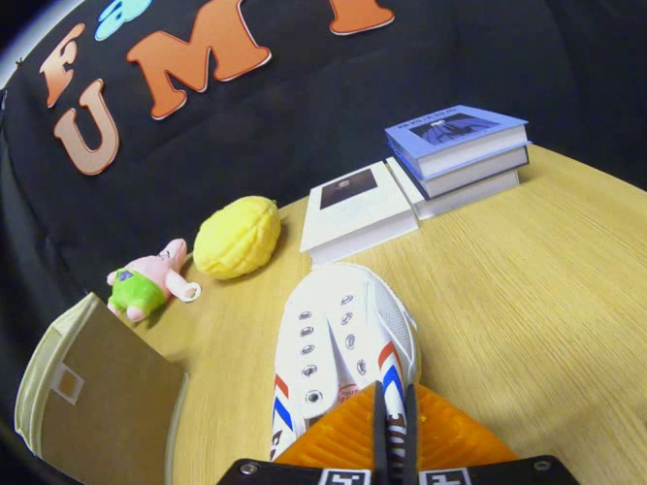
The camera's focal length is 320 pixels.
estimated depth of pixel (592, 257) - 21.7cm
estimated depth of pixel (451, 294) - 27.8cm
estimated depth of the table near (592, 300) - 18.4cm
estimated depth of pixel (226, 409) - 28.1cm
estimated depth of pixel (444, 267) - 31.6cm
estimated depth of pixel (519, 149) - 33.3cm
